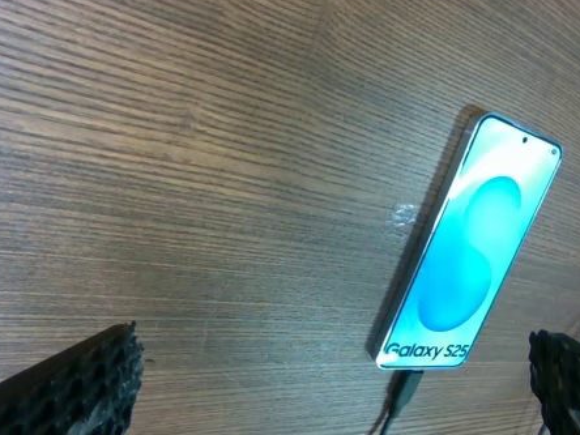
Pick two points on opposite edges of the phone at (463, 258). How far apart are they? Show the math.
Actual size ≈ 14.4 cm
Endpoints: (417, 367), (520, 127)
Size in the image = √((520 − 417)² + (367 − 127)²) = 261 px
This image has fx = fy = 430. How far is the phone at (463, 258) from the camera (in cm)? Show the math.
Distance from the camera = focal length × actual size ÷ size in the image = 430 × 14.4 ÷ 261 = 23.7 cm
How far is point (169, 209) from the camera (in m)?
0.156
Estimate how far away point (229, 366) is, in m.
0.192
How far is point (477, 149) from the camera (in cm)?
20.5
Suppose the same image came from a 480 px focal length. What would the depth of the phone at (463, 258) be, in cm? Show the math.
Distance from the camera = focal length × actual size ÷ size in the image = 480 × 14.4 ÷ 261 = 26.5 cm
